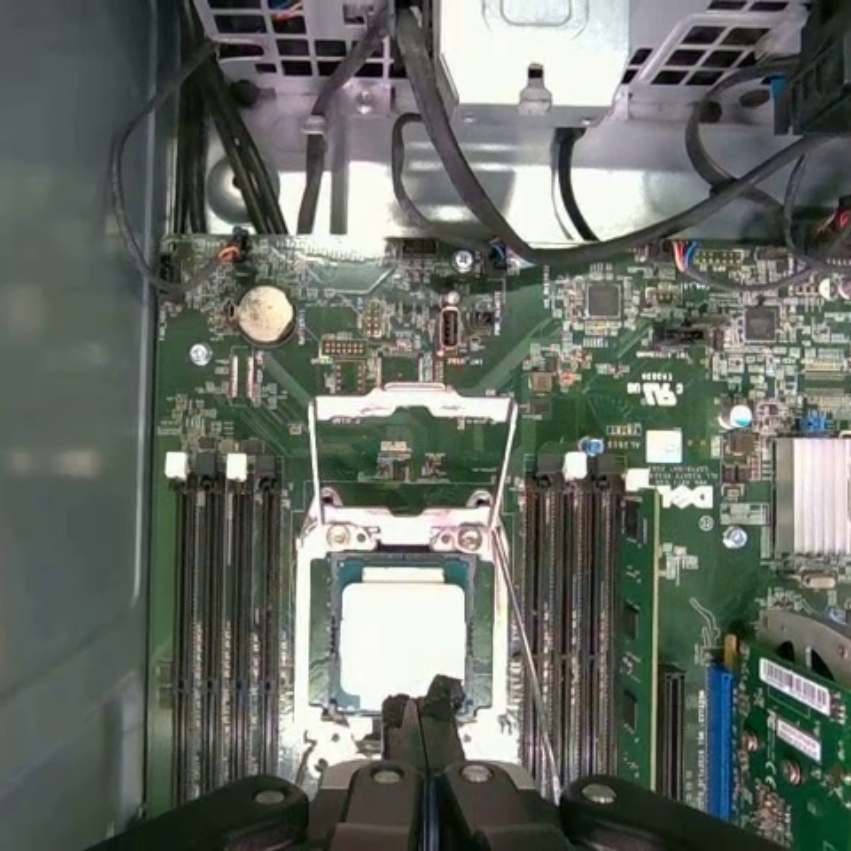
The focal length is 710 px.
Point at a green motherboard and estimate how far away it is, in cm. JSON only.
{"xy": [408, 429], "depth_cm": 25.6}
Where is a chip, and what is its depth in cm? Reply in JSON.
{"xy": [759, 323], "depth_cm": 25.8}
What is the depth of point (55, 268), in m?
0.177
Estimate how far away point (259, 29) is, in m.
0.236
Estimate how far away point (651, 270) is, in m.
0.258
